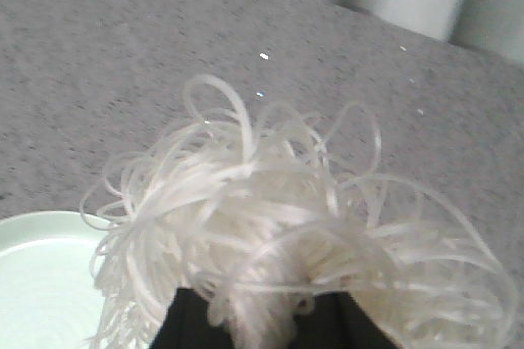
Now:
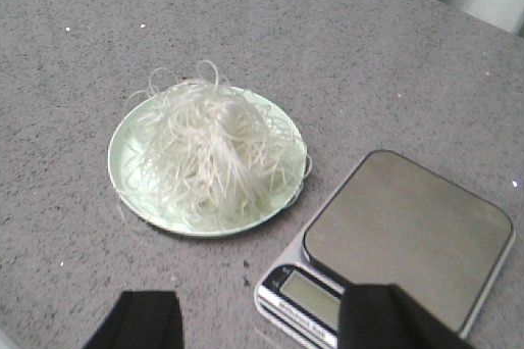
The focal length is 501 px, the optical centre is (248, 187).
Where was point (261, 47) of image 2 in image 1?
[107, 125]
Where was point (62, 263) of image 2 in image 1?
out of view
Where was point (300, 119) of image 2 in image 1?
hidden
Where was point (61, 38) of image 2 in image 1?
out of view
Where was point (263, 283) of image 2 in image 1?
out of view
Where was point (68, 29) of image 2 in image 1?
out of view
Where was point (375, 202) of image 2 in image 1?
out of view
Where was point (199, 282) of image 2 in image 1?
out of view
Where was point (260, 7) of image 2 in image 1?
[102, 58]
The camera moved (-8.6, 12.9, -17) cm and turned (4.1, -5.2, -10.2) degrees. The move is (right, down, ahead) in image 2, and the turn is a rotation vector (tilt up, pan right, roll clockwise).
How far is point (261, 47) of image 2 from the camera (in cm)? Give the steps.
In image 1: (107, 125)
Lens distortion: small
Without the rotation = (107, 125) rotated by (-4.1, 5.2, 10.2) degrees = (165, 143)
Parallax in x = 165 - 261 = -96 px
Pixels from centre = 165 - 248 = -83 px
Depth = (focal length * move right - pixels from centre * move ahead) / parallax = (501 * (-8.6) - (-83) * (-17)) / (-96) = (-4308.6 - 1411) / (-96) = -5719.6 / (-96) = 59.6 cm
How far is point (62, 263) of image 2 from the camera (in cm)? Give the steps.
In image 1: out of view, so can't triangulate
Estimated depth: about 41.7 cm
